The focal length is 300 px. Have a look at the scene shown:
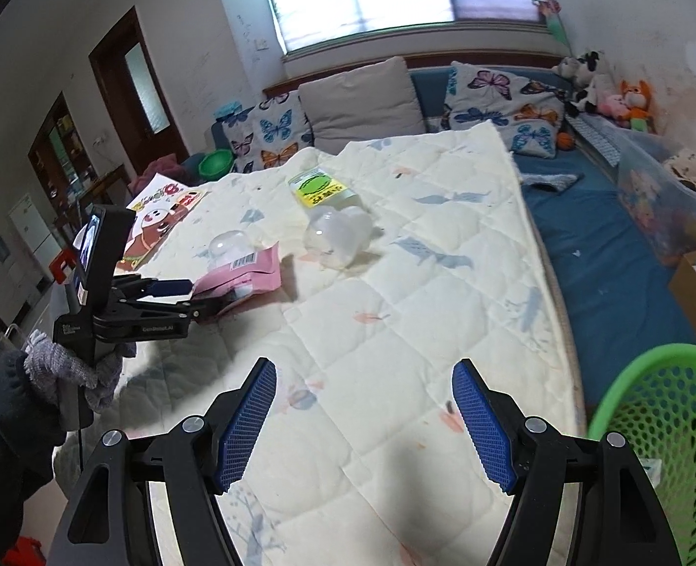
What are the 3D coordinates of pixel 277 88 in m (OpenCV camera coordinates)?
(-0.510, -1.352, 1.765)

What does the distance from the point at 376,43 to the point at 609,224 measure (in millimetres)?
1970

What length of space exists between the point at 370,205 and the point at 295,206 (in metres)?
0.120

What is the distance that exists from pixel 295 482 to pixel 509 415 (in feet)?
0.491

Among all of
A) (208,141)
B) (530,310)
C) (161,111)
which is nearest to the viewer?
(530,310)

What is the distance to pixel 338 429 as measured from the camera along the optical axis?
0.187 meters

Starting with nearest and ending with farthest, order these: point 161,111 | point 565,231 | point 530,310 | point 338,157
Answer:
point 530,310
point 338,157
point 565,231
point 161,111

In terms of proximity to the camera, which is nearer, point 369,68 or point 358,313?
point 358,313

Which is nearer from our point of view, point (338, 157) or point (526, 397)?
point (526, 397)

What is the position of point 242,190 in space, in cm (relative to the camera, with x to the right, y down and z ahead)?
(-21.0, -18.2, 55.7)

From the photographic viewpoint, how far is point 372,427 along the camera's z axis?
0.598ft

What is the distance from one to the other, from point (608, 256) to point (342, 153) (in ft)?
2.272

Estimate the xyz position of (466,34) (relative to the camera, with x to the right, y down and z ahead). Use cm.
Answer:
(78.5, -172.6, 145.3)

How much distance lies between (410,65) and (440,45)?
0.480 metres

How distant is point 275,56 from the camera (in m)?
1.833

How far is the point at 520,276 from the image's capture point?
0.767 ft

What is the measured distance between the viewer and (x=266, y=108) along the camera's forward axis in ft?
4.881

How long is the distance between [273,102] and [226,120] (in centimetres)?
36.9

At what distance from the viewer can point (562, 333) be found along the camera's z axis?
18.7 cm

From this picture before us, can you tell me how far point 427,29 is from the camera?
4.990ft

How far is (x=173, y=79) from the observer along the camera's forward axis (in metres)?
1.606

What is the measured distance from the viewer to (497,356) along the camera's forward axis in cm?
19.1

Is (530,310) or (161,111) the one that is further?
(161,111)
